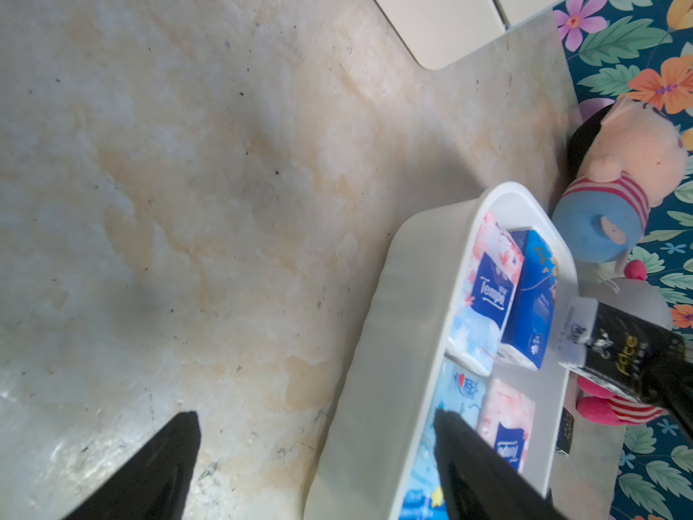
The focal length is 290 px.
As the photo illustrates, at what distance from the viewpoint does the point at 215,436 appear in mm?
134

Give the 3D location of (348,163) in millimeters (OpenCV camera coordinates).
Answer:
(1, -56, 179)

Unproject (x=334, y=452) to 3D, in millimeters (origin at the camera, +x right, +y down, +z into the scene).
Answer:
(-7, 99, 159)

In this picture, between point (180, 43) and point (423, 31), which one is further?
point (423, 31)

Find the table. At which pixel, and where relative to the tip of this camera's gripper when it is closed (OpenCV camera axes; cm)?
(144, 180), offset (-7.7, -8.2, 2.0)

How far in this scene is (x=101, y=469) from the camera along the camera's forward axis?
10.7cm

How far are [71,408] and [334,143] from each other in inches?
6.61

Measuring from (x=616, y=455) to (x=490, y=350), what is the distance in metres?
0.732

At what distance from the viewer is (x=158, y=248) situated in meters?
0.118

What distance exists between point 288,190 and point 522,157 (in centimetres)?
27.7

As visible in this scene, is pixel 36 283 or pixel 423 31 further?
pixel 423 31

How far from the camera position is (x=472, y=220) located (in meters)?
0.148

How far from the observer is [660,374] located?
183 millimetres

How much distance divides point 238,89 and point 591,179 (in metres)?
0.367

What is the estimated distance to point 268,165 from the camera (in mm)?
148

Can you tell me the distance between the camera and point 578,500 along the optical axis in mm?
480

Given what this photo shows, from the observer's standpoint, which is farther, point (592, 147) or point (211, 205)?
point (592, 147)

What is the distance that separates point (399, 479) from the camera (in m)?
0.121
